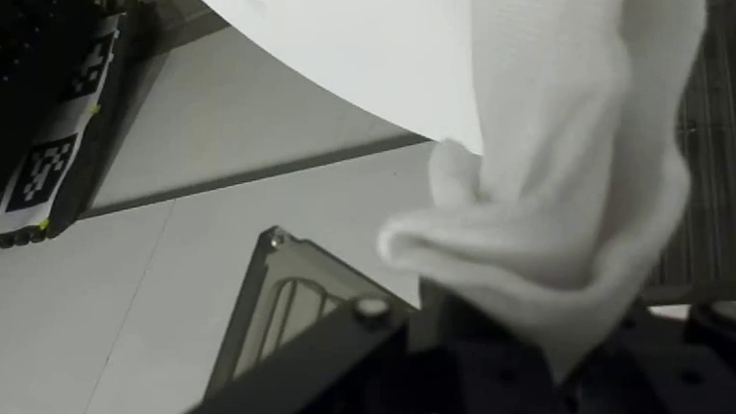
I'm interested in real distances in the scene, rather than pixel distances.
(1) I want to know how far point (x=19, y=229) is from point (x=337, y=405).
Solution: 154.3 centimeters
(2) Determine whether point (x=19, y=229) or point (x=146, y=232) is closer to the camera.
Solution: point (x=146, y=232)
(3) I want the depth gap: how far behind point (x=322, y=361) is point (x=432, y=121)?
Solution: 56.3 centimeters
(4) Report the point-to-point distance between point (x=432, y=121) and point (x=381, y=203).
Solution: 30.3 centimeters
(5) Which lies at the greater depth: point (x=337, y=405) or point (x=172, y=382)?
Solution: point (x=172, y=382)
